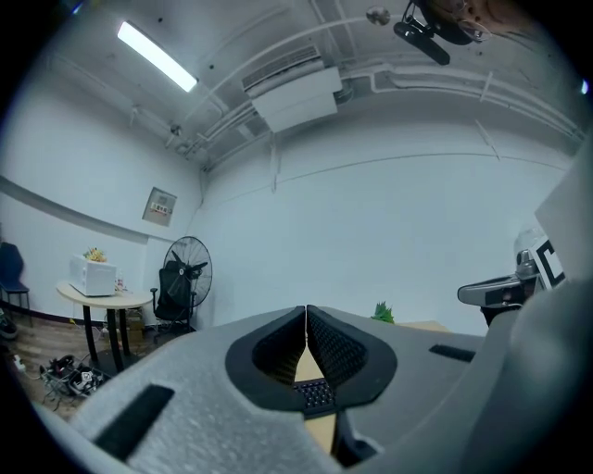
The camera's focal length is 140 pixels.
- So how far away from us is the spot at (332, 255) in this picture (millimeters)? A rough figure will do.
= 1093
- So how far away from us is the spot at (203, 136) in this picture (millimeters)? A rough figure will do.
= 1608
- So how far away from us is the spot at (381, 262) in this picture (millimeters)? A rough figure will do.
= 931
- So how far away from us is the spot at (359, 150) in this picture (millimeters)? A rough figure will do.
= 1224
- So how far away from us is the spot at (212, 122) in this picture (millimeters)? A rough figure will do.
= 1574
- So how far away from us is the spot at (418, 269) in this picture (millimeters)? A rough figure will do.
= 807
